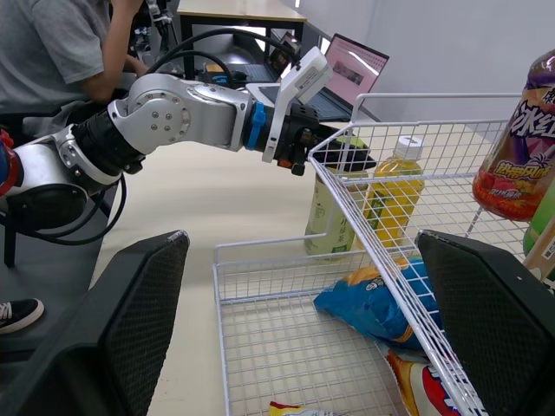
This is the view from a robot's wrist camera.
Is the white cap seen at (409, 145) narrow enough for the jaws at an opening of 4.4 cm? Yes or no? Yes.
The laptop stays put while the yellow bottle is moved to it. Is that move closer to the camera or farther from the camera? farther
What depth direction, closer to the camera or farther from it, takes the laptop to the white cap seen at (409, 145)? closer
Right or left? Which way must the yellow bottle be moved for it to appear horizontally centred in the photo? left
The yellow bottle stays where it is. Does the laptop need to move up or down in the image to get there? down
